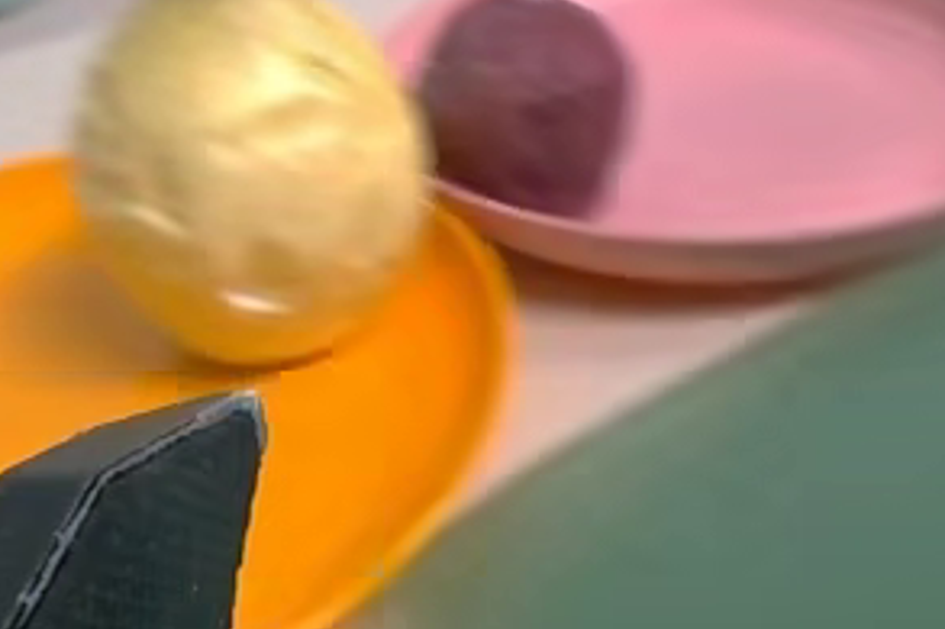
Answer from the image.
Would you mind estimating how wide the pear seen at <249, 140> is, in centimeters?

The width of the pear seen at <249, 140> is 7.1 centimeters.

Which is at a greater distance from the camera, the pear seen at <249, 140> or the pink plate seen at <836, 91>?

Of the pear seen at <249, 140> and the pink plate seen at <836, 91>, the one farther from the camera is the pink plate.

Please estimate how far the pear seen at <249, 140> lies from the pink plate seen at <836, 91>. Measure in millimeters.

Taking depth into account, the pear seen at <249, 140> and the pink plate seen at <836, 91> are 191 millimeters apart.

